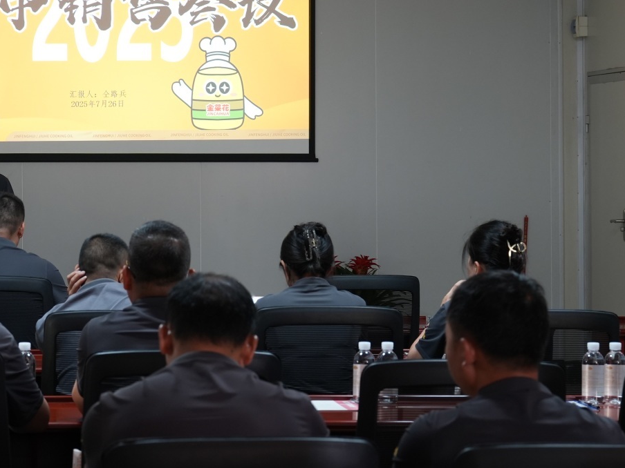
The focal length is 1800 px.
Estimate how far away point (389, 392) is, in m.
5.128
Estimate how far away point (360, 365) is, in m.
5.210
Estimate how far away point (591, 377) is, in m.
5.210
